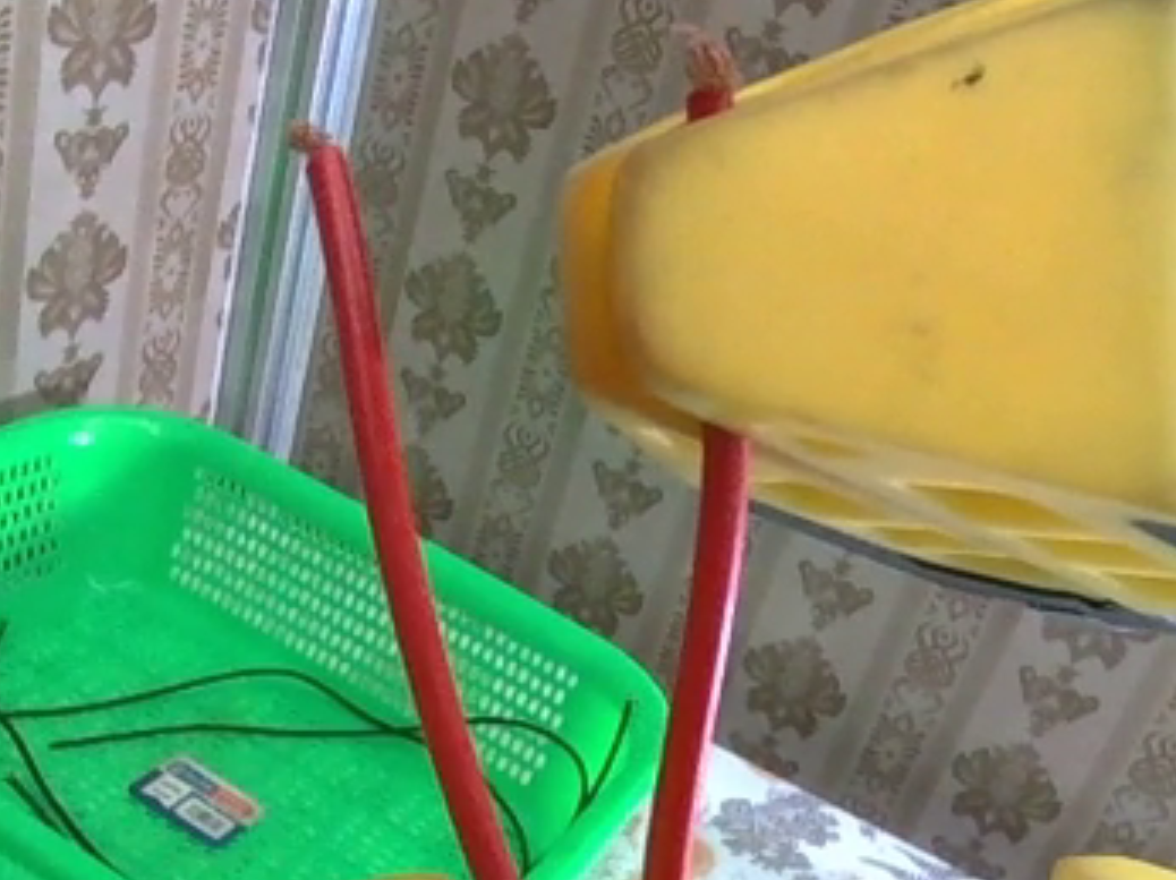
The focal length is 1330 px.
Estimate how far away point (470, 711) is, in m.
0.68
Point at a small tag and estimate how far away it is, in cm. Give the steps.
Location: (188, 793)
Edges: (151, 771), (243, 830)
Apparent span = sqrt((243 - 151)^2 + (830 - 771)^2) = 109 px
Actual span ≈ 5.3 cm
Distance = focal length * actual span / apparent span = 1330 * 5.3 / 109 = 64.7 cm
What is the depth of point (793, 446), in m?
0.08
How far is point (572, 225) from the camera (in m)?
0.08
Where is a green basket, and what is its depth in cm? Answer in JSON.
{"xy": [144, 555], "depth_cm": 72.5}
